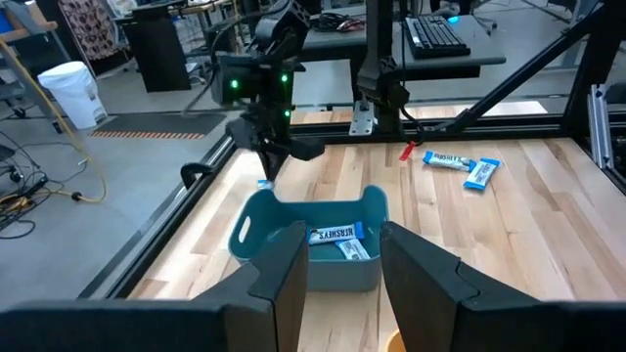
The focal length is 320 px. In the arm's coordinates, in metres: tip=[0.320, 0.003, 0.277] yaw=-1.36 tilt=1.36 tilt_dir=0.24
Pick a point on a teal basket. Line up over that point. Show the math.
Teal basket: pixel (337, 274)
Going straight down, the gripper lands: below the image
Offset right in the image ≈ -0.011 m
Offset up in the image ≈ 0.174 m
Image right, in the arm's axes = (cos(yaw), sin(yaw)) = (cos(-1.36), sin(-1.36)) = (0.209, -0.978)
Image up, in the arm's axes = (-sin(yaw), cos(yaw)) = (0.978, 0.209)
Move = offset right × image right + offset up × image up = -0.011 × (0.209, -0.978) + 0.174 × (0.978, 0.209) = (0.168, 0.047) m
Goal = tip + move = (0.320, 0.003) + (0.168, 0.047) = (0.488, 0.050) m
Length of the move = √(0.168² + 0.047²) = 0.174 m
Lined up before moving (within 0.02 m)? 0.174 ≥ 0.02, so no
